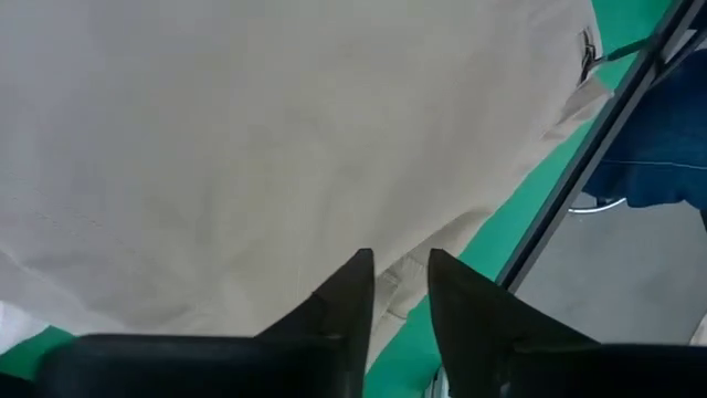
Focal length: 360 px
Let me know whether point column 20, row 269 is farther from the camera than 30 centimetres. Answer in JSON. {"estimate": false}
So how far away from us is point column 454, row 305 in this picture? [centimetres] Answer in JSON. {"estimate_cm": 7.6}
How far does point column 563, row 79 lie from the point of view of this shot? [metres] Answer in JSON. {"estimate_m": 0.203}
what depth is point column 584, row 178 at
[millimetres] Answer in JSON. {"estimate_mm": 220}
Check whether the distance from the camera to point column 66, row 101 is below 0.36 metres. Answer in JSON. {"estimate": true}
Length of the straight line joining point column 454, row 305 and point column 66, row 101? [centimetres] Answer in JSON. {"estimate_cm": 19.6}
